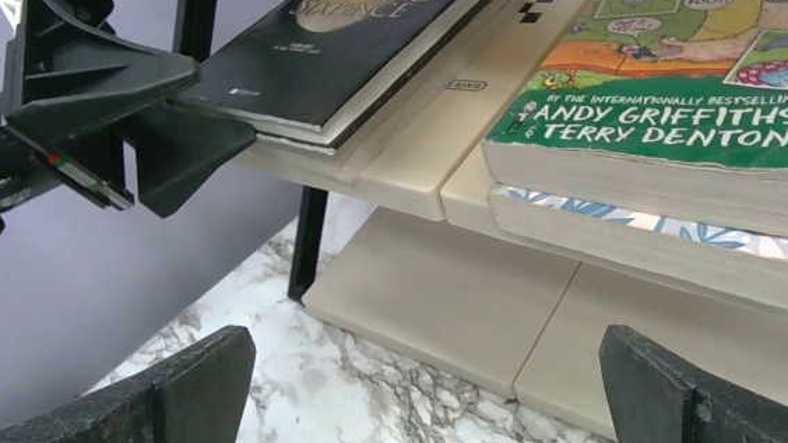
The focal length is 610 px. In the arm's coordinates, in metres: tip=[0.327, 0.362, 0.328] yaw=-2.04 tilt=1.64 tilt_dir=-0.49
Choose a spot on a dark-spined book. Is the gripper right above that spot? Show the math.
Dark-spined book: at (308, 69)
Spot straight below the gripper: below the image
Gap right in the image ≈ -0.077 m
Gap up in the image ≈ 0.219 m
Image right, in the arm's axes = (cos(yaw), sin(yaw)) = (cos(-2.04), sin(-2.04)) = (-0.452, -0.892)
Image up, in the arm's axes = (-sin(yaw), cos(yaw)) = (0.892, -0.452)
Move = gap right × image right + gap up × image up = -0.077 × (-0.452, -0.892) + 0.219 × (0.892, -0.452) = (0.230, -0.030) m
Goal = tip + move = (0.327, 0.362) + (0.230, -0.030) = (0.557, 0.332) m
Length of the move = √(0.230² + (-0.030)²) = 0.232 m
Lined up (within 0.02 m)? 0.232 ≥ 0.02, so no
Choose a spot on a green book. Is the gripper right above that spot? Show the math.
Green book: at (690, 111)
Spot straight below the gripper: below the image
Gap right in the image ≈ 0.094 m
Gap up in the image ≈ 0.100 m
Image right, in the arm's axes = (cos(yaw), sin(yaw)) = (cos(-2.04), sin(-2.04)) = (-0.452, -0.892)
Image up, in the arm's axes = (-sin(yaw), cos(yaw)) = (0.892, -0.452)
Move = gap right × image right + gap up × image up = 0.094 × (-0.452, -0.892) + 0.100 × (0.892, -0.452) = (0.047, -0.129) m
Goal = tip + move = (0.327, 0.362) + (0.047, -0.129) = (0.374, 0.233) m
Length of the move = √(0.047² + (-0.129)²) = 0.137 m
Lined up (within 0.02 m)? 0.137 ≥ 0.02, so no
